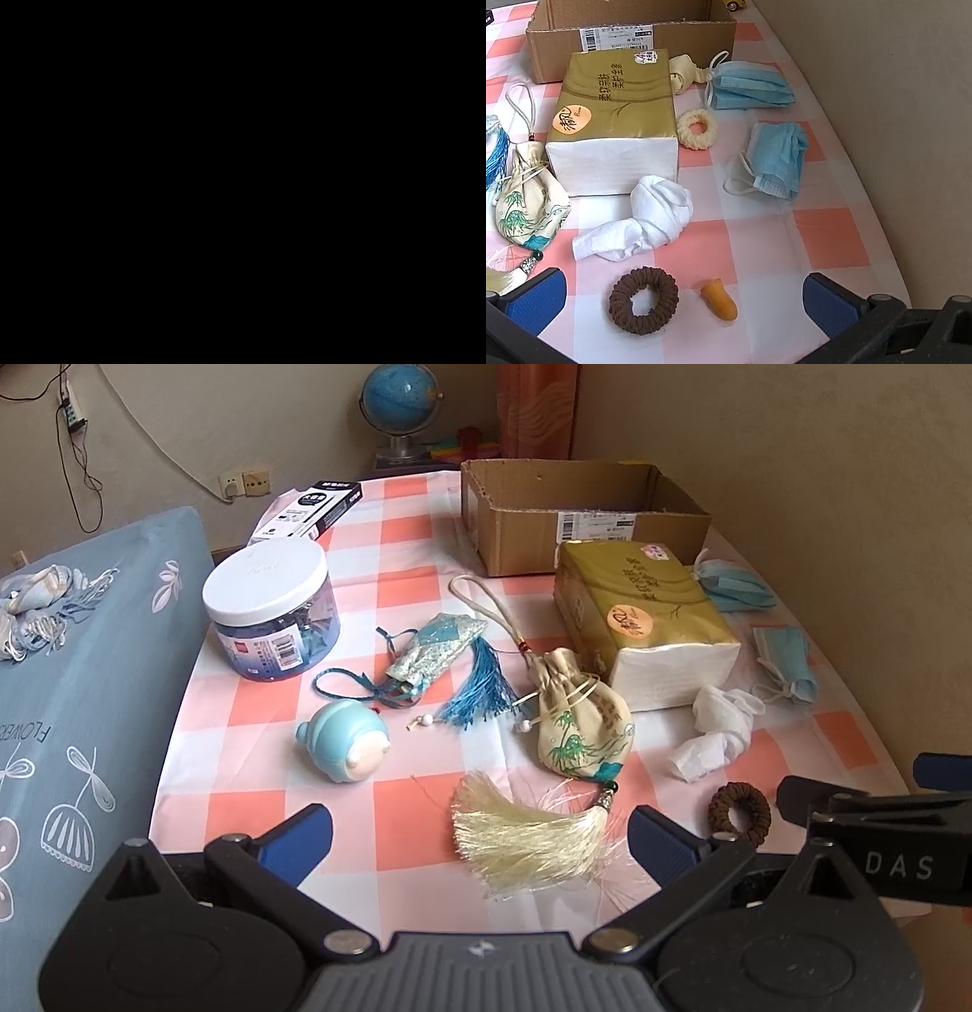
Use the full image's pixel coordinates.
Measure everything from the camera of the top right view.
1. Estimate depth: the crumpled white cloth near (648, 221). Answer in meters.
around 0.248 m
2. How far away does the gold tissue pack near (614, 117) sit from the point where this was shot, in meters?
around 0.268 m
3. In the real world, how wide is the gold tissue pack near (614, 117), in meters?
around 0.095 m
4. Report the point-to-point distance between the gold tissue pack near (614, 117) and the brown scrunchie near (643, 300). Answer in meters.
around 0.134 m
5. How far apart, point to point, are the crumpled white cloth near (648, 221) and the cream scrunchie near (697, 130), in meters?
around 0.139 m
6. Compare the depth of the brown scrunchie near (643, 300) and the open cardboard box near (628, 35); which is closer to the camera?
the brown scrunchie
